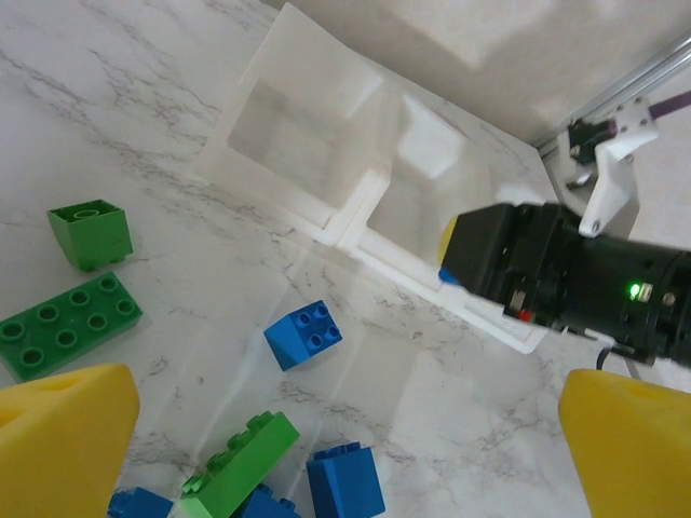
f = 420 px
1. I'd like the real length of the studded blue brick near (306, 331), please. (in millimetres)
Roughly 47mm.
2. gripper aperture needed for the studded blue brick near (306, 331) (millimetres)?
Around 31mm across.
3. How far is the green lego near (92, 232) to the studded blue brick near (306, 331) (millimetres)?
Around 139mm, point to point.
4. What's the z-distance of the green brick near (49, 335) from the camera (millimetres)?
I'd estimate 211mm.
